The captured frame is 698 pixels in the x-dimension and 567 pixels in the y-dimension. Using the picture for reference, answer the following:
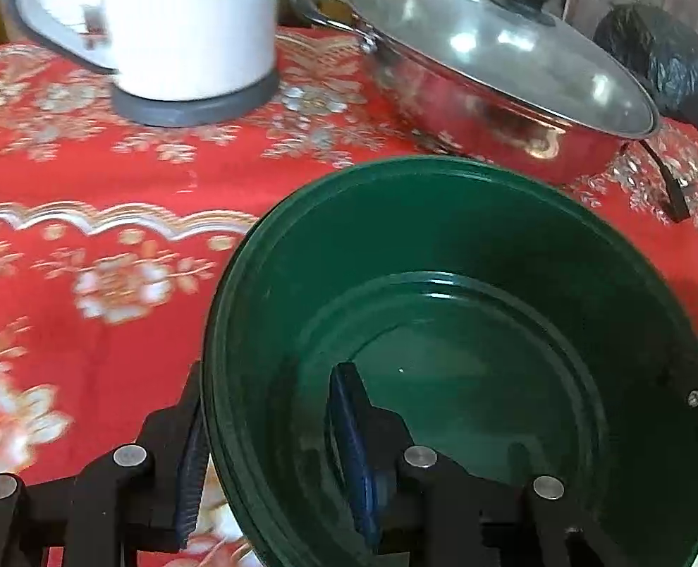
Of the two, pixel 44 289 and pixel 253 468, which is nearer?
pixel 253 468

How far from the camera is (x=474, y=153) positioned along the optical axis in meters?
0.276

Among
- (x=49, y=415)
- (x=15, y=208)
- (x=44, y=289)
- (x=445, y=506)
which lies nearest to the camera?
(x=445, y=506)

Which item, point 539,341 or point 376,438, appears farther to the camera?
point 539,341

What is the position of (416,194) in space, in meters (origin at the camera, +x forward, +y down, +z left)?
(0.170, -0.035, -0.027)

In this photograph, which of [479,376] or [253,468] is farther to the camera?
[479,376]

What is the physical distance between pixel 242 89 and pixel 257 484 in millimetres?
280

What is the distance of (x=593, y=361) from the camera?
0.173 metres

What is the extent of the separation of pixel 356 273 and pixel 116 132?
0.213m

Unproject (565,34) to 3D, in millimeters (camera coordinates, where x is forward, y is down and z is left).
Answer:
(331, -230, -220)

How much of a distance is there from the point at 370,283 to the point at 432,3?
29.1 centimetres

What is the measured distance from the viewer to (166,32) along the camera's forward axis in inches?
8.87

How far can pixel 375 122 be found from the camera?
312mm

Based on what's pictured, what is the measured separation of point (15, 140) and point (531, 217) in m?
0.345

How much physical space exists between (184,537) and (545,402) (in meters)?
0.157

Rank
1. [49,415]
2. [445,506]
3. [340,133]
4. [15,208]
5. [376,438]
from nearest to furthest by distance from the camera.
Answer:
1. [445,506]
2. [376,438]
3. [49,415]
4. [15,208]
5. [340,133]

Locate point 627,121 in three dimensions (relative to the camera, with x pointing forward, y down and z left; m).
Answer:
(0.281, -0.124, -0.231)

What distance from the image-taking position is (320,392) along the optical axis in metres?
0.155

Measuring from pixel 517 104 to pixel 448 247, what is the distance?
0.101 metres

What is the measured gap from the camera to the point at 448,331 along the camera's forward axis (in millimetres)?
184

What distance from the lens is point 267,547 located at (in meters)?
0.071

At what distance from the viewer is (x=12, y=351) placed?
0.160 m

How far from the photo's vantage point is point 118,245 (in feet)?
0.683
